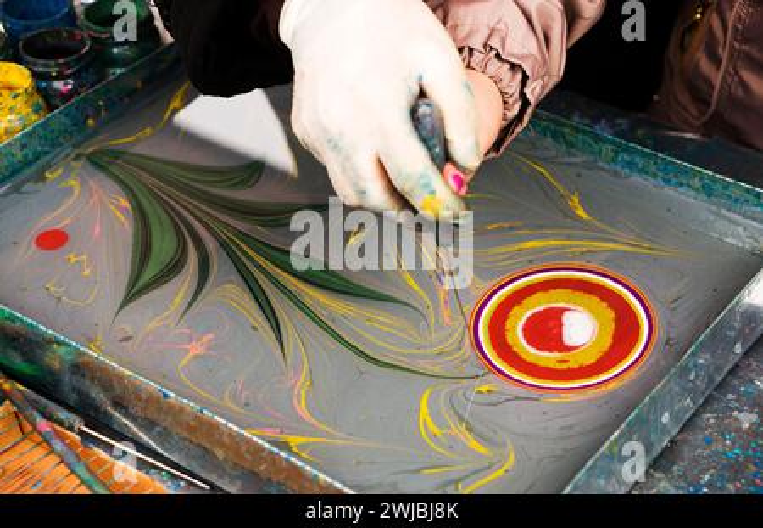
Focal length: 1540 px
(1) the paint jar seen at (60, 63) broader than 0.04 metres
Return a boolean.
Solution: true
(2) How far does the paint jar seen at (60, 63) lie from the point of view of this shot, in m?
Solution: around 1.24 metres
